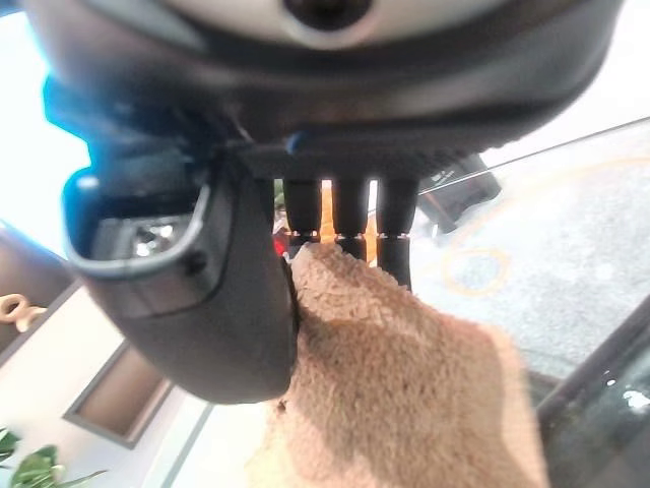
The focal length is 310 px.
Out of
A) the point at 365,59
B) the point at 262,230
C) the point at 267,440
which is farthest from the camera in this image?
the point at 267,440

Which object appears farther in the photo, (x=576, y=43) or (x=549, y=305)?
(x=549, y=305)

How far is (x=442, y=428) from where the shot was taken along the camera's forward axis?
87mm

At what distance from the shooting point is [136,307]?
0.205 feet

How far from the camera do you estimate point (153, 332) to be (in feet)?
0.223

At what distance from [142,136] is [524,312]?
0.278m

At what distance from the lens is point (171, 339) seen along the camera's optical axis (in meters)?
0.070

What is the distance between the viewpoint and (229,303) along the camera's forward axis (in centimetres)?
6.8

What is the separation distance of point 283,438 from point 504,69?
4.44 inches

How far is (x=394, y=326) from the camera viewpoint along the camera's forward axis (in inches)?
3.52

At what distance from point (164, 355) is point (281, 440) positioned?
0.053m

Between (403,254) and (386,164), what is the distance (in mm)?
65

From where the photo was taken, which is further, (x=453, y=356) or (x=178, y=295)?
(x=453, y=356)

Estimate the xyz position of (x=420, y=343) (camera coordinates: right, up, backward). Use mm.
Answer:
(28, -26, -90)

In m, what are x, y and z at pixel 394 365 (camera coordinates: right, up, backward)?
(0.020, -0.032, -0.088)

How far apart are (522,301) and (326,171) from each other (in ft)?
0.819

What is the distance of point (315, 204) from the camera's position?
0.128 meters

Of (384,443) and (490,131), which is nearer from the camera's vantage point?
(490,131)

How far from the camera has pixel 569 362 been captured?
199 millimetres

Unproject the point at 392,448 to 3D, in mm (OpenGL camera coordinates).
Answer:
(19, -55, -87)

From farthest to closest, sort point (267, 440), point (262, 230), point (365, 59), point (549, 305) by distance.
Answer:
point (549, 305), point (267, 440), point (262, 230), point (365, 59)

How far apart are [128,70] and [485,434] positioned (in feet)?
0.383

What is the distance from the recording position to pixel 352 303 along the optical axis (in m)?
0.090
